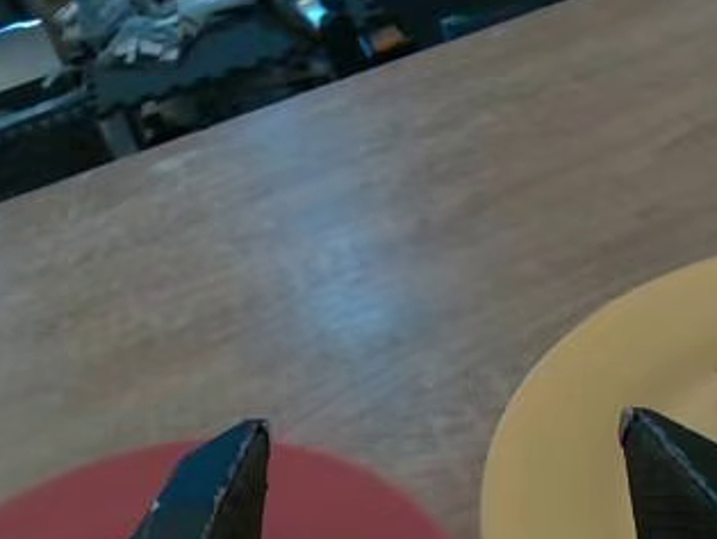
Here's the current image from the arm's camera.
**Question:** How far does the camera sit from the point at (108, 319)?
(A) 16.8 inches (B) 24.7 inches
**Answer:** A

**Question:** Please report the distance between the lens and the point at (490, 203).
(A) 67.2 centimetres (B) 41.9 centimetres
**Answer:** B

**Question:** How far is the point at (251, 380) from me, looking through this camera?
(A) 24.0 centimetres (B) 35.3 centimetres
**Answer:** B

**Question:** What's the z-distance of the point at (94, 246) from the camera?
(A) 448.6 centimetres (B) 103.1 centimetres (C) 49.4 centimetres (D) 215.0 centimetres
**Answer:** C

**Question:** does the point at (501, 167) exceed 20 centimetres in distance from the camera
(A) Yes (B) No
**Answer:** A

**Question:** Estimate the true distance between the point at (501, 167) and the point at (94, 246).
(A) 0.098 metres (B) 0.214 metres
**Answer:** B

